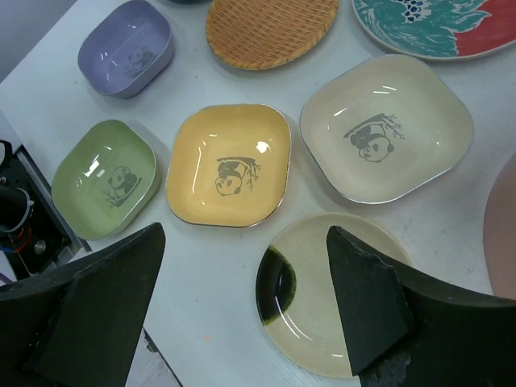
[request] Q: how far are the fingertips from the green plate near (106,179), in millimetres? Leave out the unit.
[reply] 354
[request] my fingertips and the yellow plate near (228,169): how far apart, in millimetres? Leave out the unit.
[reply] 240
[request] Lateral offset, tool tip to the cream plate near (385,128), in millimetres? Leave out the unit. Use signs: + is left.
[reply] -142
[request] Given the gripper's current pointing direction, how far ahead of the fingertips is the cream plate near (385,128), in millimetres? Leave out the unit.
[reply] 192
